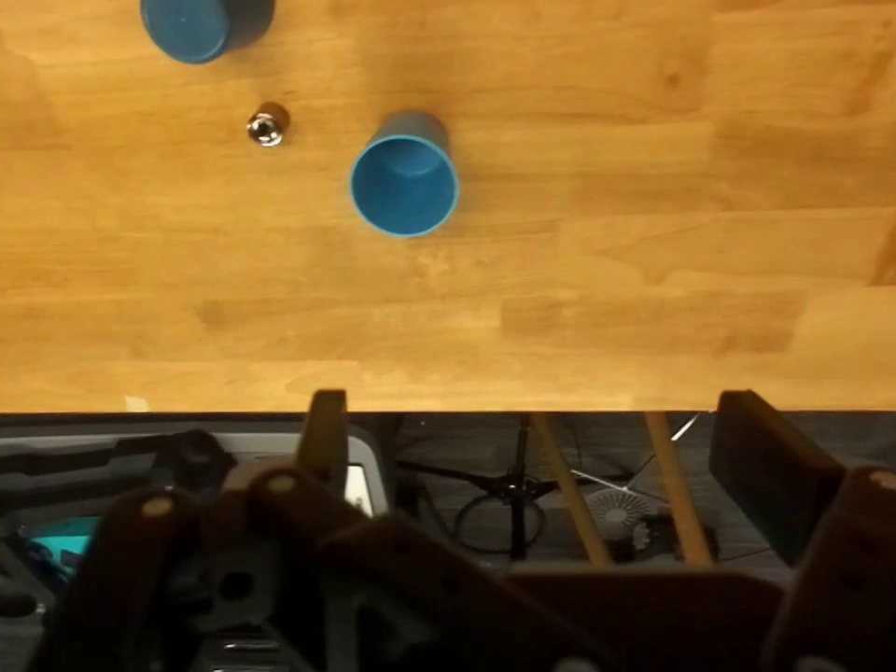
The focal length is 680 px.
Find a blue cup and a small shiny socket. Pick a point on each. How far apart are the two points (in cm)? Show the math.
Blue cup: at (404, 185), depth ≈ 54.8 cm
Small shiny socket: at (267, 124), depth ≈ 51.9 cm
Difference across the image ≈ 11.1 cm
Depth difference = 54.8 − 51.9 = 2.9 cm
Straight-line distance = √(difference across the image² + depth difference²) = √(11.1² + 2.9²) = 11.5 cm
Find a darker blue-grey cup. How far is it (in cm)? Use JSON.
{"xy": [197, 29], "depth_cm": 43.1}
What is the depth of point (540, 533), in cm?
183.7
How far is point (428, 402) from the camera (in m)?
0.717
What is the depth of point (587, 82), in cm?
51.3
